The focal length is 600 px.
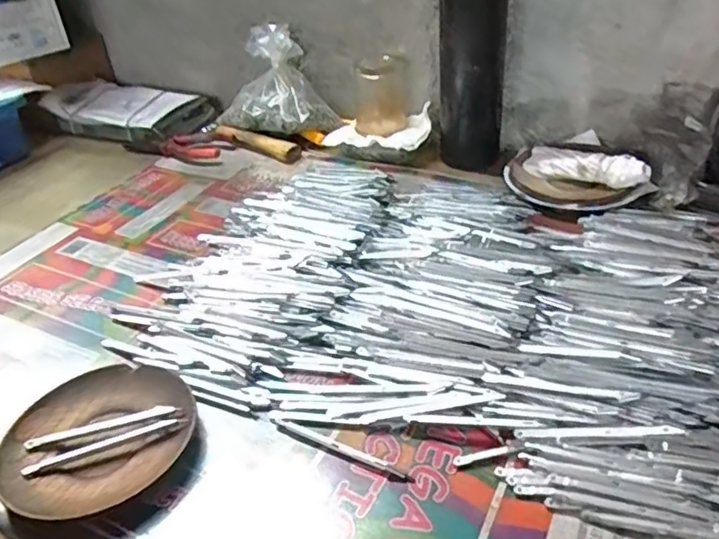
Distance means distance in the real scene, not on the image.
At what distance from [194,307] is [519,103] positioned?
407mm

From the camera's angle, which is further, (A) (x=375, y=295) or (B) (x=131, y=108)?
(B) (x=131, y=108)

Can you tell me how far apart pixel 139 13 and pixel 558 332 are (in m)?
0.67

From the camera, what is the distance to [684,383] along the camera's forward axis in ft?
1.14

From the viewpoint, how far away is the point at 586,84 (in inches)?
23.56

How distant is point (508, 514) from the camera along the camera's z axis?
322 mm

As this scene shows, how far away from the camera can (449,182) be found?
0.62 metres

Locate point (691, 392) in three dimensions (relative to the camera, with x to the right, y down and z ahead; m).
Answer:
(0.192, 0.071, 0.344)

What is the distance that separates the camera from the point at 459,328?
1.311 ft

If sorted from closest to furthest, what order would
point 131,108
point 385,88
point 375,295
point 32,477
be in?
1. point 32,477
2. point 375,295
3. point 385,88
4. point 131,108

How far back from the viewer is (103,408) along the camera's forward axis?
396 mm

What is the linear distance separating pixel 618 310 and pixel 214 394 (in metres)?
0.27

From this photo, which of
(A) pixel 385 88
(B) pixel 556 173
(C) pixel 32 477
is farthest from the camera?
(A) pixel 385 88

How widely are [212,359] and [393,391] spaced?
131 millimetres

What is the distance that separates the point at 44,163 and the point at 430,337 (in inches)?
21.89

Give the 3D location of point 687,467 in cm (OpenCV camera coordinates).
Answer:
(17.7, 10.7, 32.0)

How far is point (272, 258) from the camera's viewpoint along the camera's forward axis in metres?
0.48

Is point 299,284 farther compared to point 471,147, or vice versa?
point 471,147

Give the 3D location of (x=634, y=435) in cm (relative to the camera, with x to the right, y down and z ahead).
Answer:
(15.4, 9.3, 33.4)

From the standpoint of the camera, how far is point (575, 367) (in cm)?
36.7

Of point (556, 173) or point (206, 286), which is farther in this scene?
point (556, 173)

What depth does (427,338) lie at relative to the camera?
1.324 feet

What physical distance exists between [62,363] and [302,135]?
1.208ft
